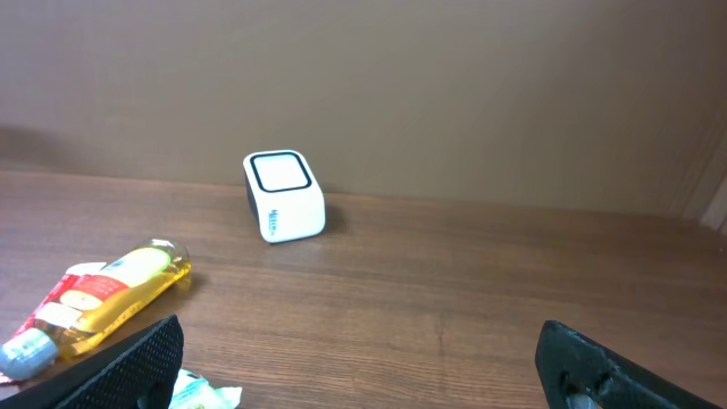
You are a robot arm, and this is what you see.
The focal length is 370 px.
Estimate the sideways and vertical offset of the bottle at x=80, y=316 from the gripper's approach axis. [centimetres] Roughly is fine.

Left by 23 centimeters and down by 14 centimeters

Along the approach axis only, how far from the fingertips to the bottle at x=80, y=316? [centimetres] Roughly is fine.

Approximately 16 centimeters

